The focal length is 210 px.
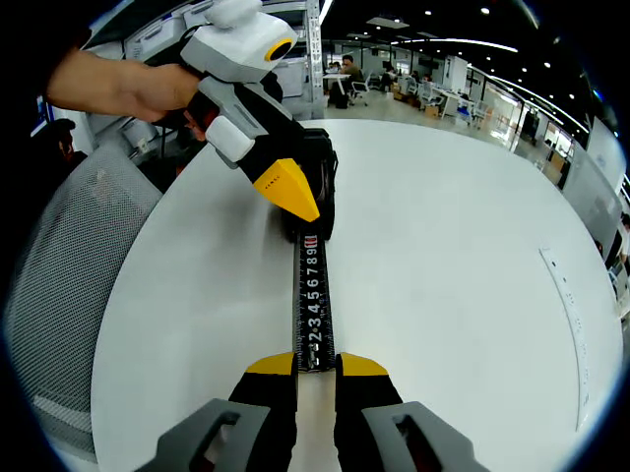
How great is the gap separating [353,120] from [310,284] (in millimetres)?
478

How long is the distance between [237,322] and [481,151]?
24.31 inches

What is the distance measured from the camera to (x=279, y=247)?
0.185 metres

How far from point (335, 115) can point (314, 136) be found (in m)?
3.265

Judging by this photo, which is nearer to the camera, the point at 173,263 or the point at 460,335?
the point at 460,335

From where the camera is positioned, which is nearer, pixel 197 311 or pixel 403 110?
pixel 197 311

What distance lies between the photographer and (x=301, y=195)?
13.9 centimetres

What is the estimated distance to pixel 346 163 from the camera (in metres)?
0.279

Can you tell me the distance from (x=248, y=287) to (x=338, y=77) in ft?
13.709

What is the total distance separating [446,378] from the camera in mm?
105

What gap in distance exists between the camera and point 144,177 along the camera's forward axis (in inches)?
9.90

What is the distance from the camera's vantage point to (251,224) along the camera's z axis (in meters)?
0.206

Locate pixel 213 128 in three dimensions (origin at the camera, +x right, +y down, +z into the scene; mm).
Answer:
(-71, -84, 111)

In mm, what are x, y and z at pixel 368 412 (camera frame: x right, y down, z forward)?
(17, 52, 51)

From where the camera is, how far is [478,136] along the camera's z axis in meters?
2.503

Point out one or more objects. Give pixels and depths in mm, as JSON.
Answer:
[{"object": "blade", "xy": [313, 296], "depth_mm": 132}]

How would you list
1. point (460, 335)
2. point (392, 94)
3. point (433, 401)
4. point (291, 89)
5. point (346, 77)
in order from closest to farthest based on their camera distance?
point (433, 401), point (460, 335), point (291, 89), point (346, 77), point (392, 94)

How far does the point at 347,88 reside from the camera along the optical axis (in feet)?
10.314
